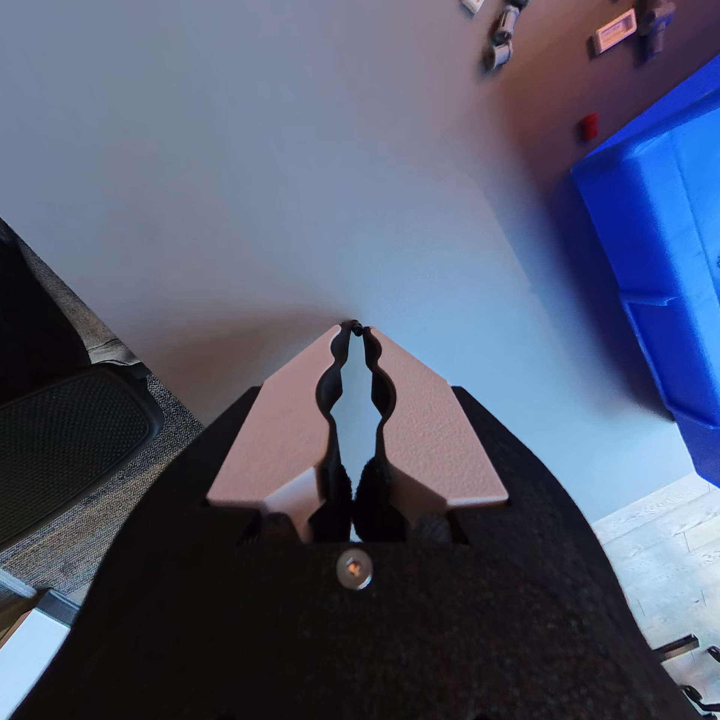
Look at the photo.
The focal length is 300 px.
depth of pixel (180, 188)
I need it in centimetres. 13.4 cm.
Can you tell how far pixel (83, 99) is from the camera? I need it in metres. 0.121 m.
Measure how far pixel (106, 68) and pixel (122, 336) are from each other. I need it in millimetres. 110 mm.
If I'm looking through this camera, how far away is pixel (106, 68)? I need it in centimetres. 11.9 cm.
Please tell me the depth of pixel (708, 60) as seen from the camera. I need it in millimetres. 135 mm.
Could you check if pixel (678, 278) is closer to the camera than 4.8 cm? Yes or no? No.
